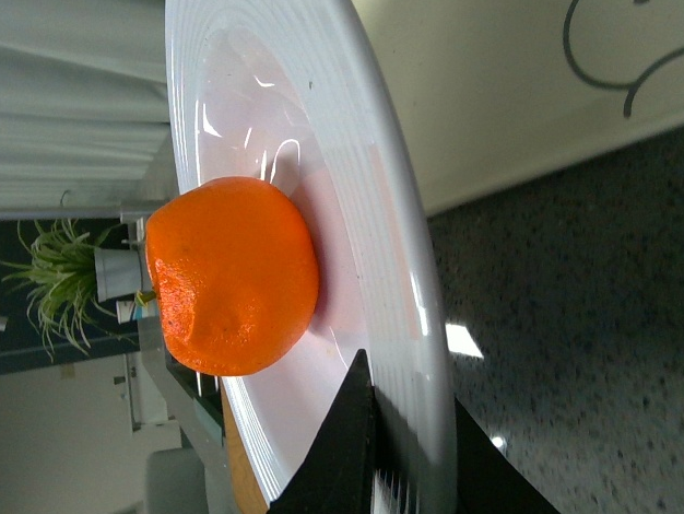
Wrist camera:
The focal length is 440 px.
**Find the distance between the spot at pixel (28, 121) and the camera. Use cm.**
67.9cm

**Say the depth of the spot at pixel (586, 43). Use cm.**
13.9cm

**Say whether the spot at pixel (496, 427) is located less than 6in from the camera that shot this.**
No

